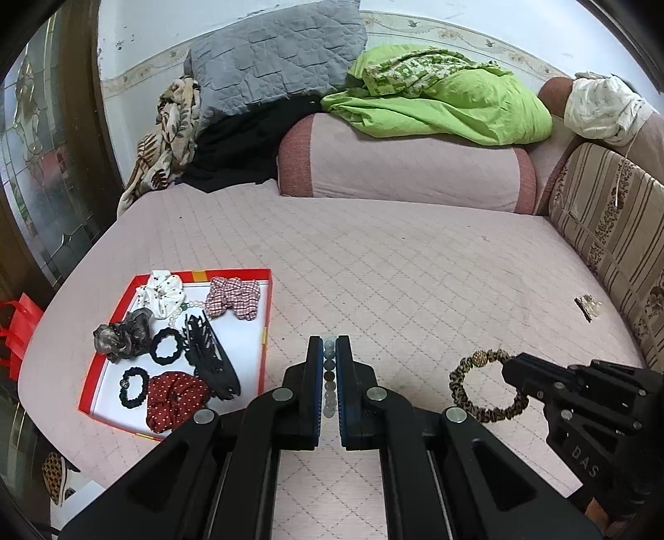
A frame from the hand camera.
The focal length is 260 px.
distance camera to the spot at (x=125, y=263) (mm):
440
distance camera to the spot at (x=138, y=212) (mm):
606
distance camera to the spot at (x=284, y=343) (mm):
320
